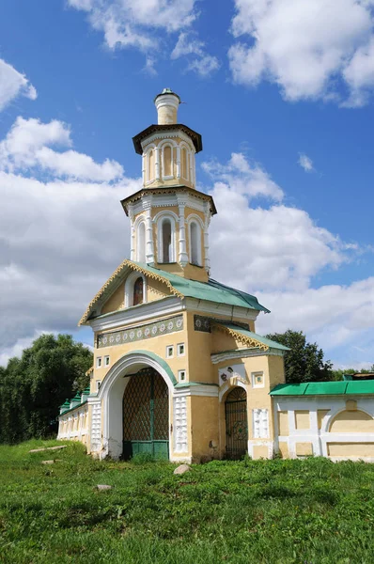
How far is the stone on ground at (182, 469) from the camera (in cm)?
1119.5
